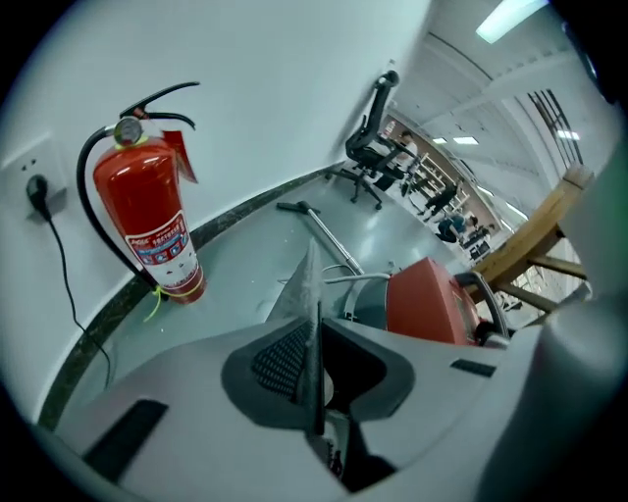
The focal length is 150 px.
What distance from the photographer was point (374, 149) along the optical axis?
1.049 m

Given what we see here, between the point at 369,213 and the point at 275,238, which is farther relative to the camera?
the point at 369,213

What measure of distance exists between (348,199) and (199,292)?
1.315 m

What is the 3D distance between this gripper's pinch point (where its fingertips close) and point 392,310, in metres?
0.090

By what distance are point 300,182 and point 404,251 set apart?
1062 mm

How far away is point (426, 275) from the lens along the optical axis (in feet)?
0.451

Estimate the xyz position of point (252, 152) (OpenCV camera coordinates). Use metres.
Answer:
(-0.213, -0.335, 0.438)

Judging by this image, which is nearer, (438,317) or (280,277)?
(438,317)

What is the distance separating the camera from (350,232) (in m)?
0.978

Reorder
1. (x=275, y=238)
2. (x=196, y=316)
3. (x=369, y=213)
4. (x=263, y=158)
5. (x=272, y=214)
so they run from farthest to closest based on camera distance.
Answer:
(x=369, y=213)
(x=272, y=214)
(x=275, y=238)
(x=263, y=158)
(x=196, y=316)

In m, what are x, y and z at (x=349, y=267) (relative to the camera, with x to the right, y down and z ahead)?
(0.178, 0.092, 0.721)

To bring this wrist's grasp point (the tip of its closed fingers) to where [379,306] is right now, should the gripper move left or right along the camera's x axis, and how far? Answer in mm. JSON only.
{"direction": "right", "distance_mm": 72}

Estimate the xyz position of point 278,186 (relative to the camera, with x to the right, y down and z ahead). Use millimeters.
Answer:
(-195, -338, 758)

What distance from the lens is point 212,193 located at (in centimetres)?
39.7

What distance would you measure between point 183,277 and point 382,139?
1.961 metres

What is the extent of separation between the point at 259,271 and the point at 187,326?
0.291 m

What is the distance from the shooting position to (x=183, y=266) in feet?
0.831

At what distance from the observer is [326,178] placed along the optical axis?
4.690ft

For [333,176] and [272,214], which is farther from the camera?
[333,176]

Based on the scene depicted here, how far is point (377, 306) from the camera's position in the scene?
0.551 feet

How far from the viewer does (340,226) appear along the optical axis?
97.2cm

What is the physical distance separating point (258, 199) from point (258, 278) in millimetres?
385

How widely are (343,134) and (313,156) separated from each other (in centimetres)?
55.5

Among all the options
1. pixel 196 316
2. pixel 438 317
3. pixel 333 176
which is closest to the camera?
pixel 438 317

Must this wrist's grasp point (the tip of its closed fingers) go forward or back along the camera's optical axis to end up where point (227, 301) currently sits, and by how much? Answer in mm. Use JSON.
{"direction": "forward", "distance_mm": 296}

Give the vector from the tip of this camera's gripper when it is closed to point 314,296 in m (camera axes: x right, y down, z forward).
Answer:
(-0.008, -0.011, 0.016)

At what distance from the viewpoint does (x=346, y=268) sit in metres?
0.715
